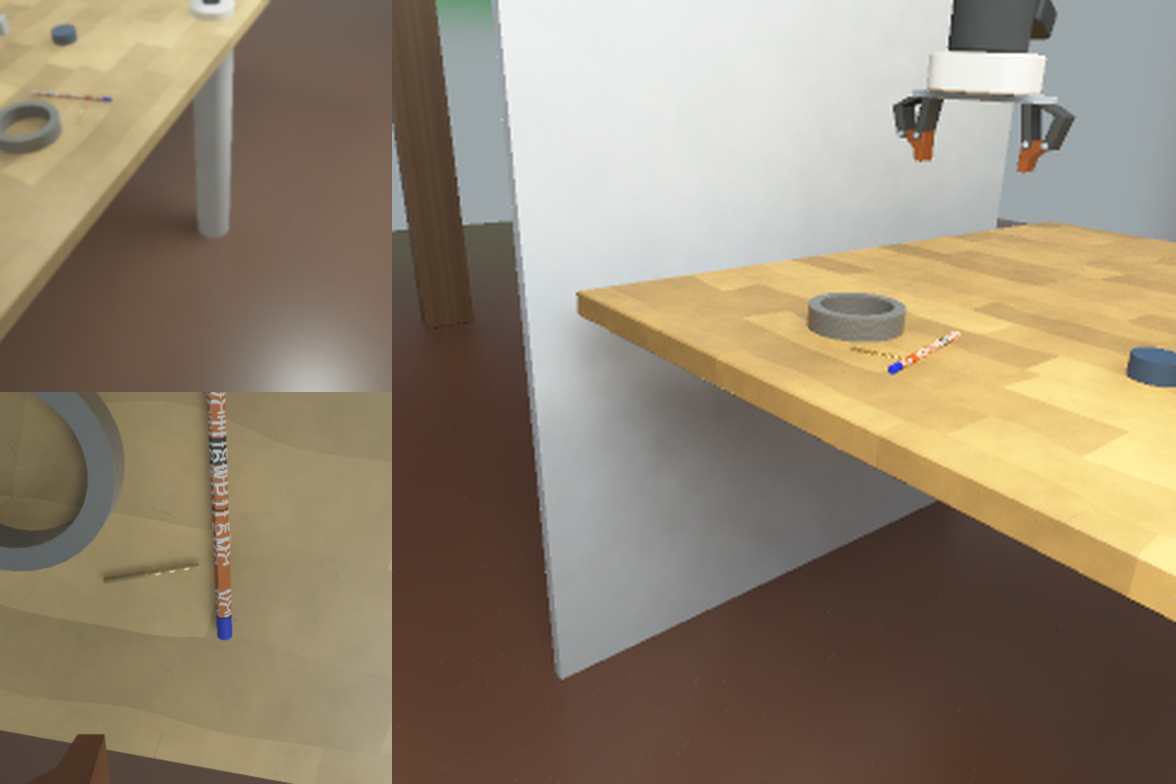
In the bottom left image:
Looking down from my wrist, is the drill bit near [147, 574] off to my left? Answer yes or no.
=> Yes
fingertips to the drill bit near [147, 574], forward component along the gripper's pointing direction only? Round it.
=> Around 0.17 metres forward.
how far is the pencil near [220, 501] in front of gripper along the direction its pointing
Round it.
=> I'd say 0.17 metres.
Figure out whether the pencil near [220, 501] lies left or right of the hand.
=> Left, that's it.
